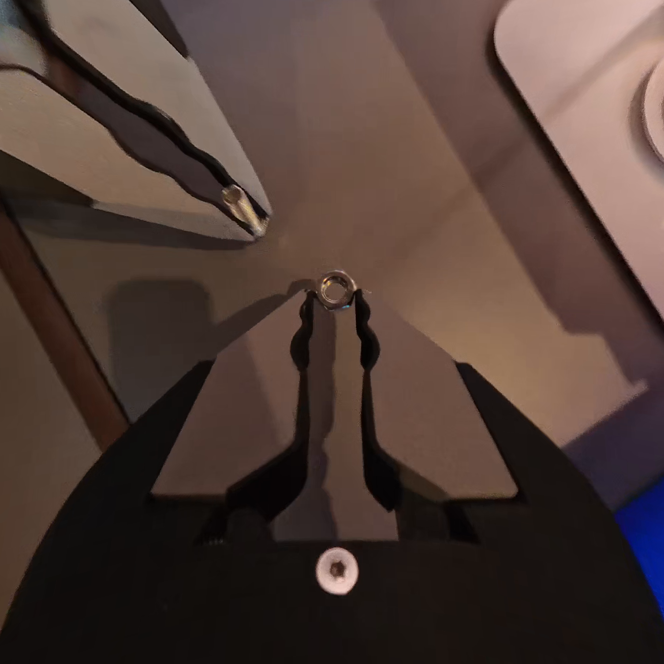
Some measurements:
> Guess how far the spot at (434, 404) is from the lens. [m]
Approx. 0.082 meters.
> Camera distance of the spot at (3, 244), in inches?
Approx. 7.7 inches.
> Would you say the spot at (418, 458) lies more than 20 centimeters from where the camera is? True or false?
False.
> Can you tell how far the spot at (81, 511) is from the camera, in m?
Approx. 0.061 meters.
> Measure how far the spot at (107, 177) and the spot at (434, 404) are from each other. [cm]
Approx. 13.3 centimeters.
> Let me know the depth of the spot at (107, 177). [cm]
Approx. 12.7 centimeters.
